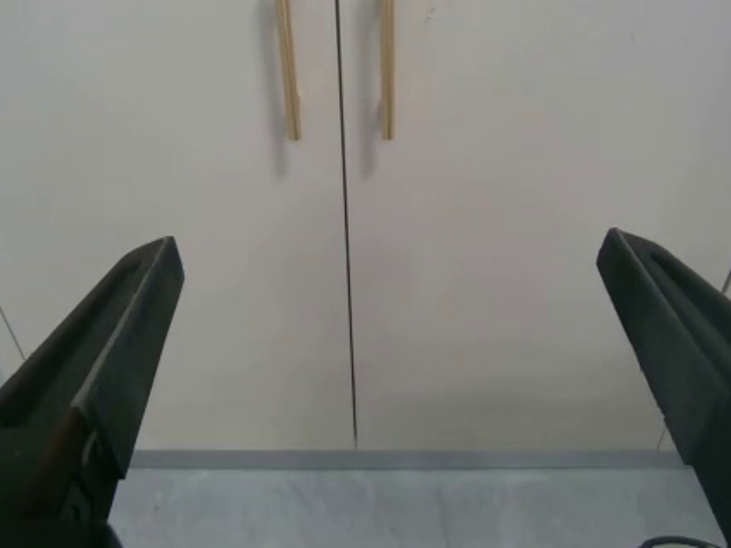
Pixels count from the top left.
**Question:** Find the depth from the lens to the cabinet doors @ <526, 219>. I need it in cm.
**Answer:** 57.7 cm.

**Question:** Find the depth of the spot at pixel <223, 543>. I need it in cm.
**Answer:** 78.3 cm.

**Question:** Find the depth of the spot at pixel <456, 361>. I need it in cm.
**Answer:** 68.5 cm.

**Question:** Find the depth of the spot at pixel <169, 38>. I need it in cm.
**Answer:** 47.7 cm.

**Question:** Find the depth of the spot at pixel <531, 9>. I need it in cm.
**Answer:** 46.5 cm.

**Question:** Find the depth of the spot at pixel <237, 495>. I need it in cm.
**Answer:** 83.3 cm.

